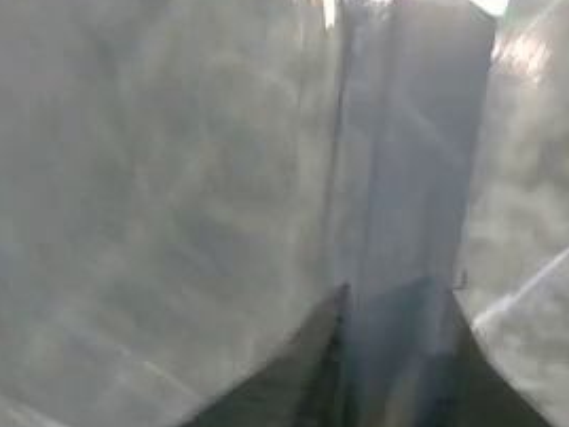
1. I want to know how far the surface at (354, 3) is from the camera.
That's 18.0 centimetres.
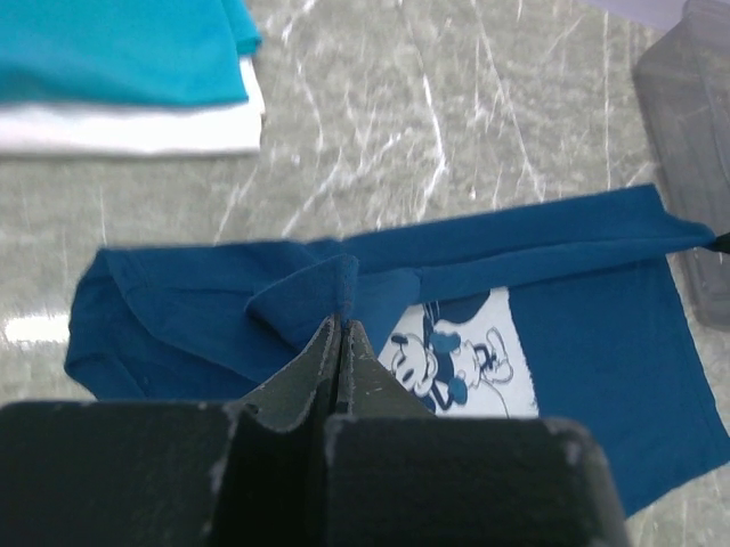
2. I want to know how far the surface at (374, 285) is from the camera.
That's 35.7 centimetres.
